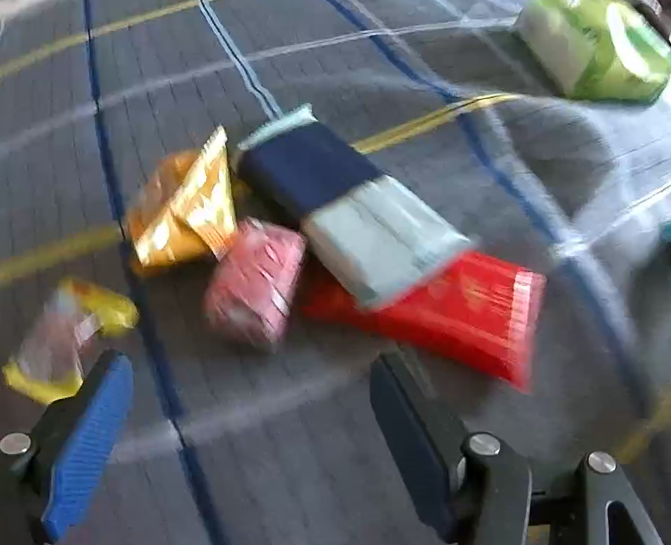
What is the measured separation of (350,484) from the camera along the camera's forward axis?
162 millimetres

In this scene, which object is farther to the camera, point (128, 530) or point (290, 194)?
point (290, 194)

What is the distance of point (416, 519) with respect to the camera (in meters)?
0.158

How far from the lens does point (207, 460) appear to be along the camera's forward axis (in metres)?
0.160

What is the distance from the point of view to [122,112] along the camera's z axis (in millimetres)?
240

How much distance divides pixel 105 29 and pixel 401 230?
304 mm

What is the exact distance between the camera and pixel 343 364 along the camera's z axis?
184 mm

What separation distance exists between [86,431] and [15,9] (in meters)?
0.963

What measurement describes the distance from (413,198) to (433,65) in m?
0.151

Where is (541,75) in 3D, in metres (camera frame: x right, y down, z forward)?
(0.177, -0.153, 0.300)

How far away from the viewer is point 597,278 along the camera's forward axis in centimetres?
21.4

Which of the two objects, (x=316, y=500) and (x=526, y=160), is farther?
(x=526, y=160)

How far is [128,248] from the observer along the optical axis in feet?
0.650

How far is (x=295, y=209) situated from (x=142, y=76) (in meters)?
0.171

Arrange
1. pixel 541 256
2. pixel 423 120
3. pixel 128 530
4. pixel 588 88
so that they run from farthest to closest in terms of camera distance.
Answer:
pixel 588 88, pixel 423 120, pixel 541 256, pixel 128 530

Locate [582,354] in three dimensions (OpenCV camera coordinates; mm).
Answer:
(129, 43, 194)

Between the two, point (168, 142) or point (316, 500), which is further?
point (168, 142)

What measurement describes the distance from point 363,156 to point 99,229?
14.3 centimetres

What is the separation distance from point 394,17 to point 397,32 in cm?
2.4

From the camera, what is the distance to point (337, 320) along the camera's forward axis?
0.191 metres

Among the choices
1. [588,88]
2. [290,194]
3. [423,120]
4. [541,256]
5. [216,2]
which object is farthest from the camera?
[216,2]

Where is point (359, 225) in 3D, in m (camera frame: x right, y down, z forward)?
(0.010, -0.020, 0.184)

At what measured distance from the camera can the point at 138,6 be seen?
0.304 metres
